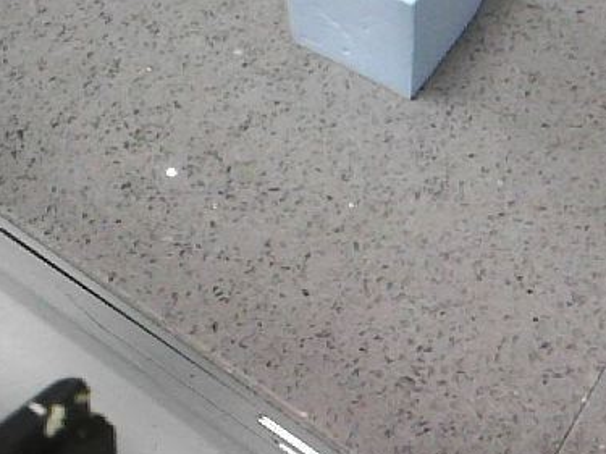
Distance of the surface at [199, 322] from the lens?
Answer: ~29.1 cm
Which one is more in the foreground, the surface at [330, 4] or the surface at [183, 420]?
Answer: The surface at [330, 4]
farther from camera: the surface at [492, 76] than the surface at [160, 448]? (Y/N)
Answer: N
